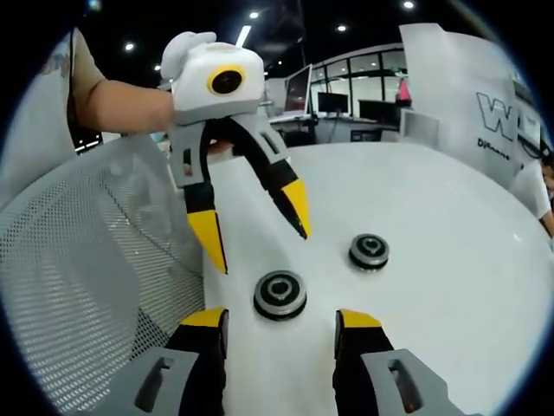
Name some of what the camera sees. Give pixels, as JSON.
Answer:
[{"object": "mesh chair", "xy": [95, 260]}]

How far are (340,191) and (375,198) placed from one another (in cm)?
6.3

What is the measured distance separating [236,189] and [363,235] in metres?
0.256

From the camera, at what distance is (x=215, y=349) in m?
0.063

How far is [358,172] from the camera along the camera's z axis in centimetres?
38.4

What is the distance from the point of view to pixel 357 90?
282.2cm

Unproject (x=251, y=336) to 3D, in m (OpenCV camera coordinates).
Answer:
(-0.021, 0.090, 0.121)

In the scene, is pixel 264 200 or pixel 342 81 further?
pixel 342 81

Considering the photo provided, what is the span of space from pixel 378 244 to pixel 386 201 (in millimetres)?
148

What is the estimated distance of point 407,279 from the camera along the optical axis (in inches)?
5.72

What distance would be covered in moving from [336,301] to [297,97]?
838mm

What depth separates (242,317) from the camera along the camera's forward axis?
0.135 meters

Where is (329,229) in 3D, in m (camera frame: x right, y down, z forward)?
(0.063, 0.011, 0.224)

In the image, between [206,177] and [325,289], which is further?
[325,289]

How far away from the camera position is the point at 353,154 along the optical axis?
522mm

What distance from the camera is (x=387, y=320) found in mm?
116

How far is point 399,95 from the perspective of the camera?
1532mm
